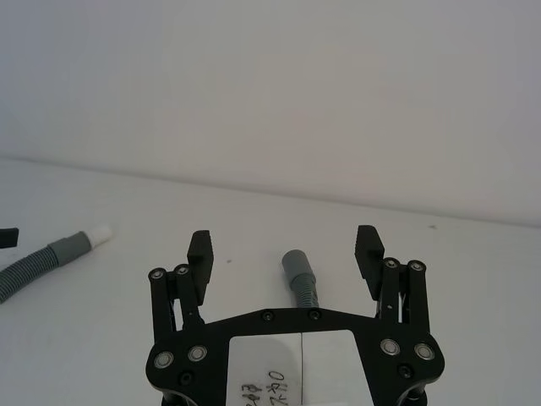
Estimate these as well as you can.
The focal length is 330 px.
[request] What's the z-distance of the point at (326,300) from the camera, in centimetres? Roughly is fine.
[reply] Approx. 31 cm.
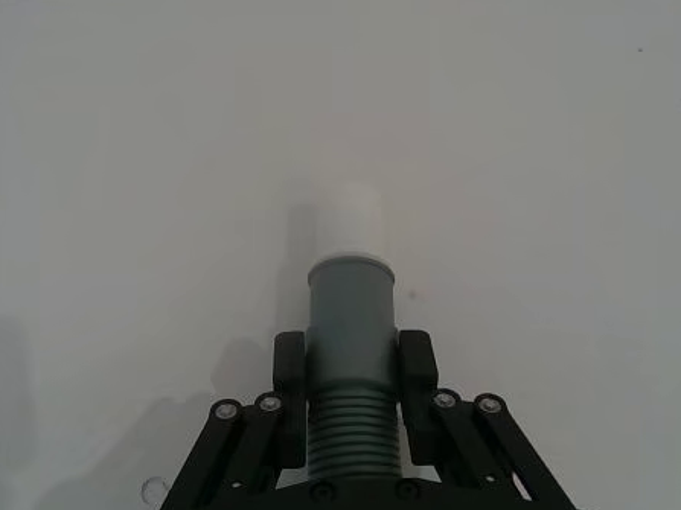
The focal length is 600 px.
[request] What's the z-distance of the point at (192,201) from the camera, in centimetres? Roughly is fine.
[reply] Approx. 23 cm.
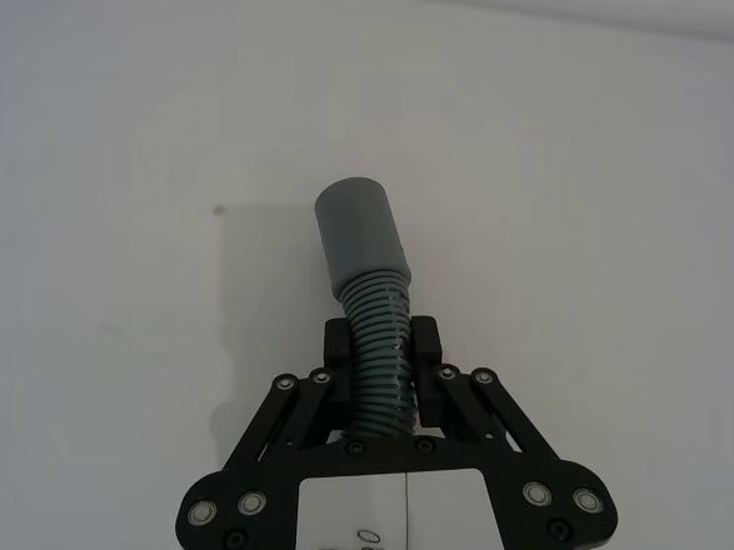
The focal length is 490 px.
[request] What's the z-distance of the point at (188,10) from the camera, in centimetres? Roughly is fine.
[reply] Approx. 27 cm.
